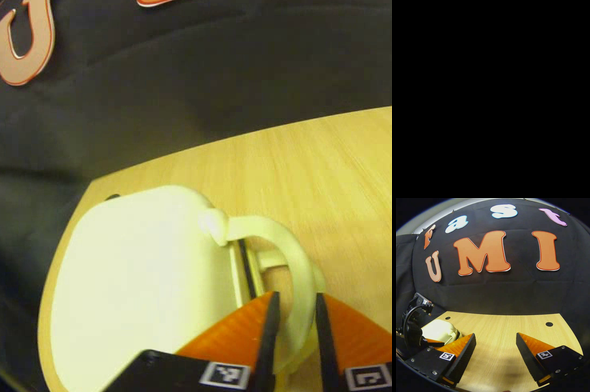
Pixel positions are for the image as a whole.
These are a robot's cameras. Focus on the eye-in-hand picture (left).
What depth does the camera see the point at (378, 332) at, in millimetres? 72 mm
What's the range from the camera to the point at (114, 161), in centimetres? 65.5 cm
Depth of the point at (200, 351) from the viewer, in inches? 3.3 in
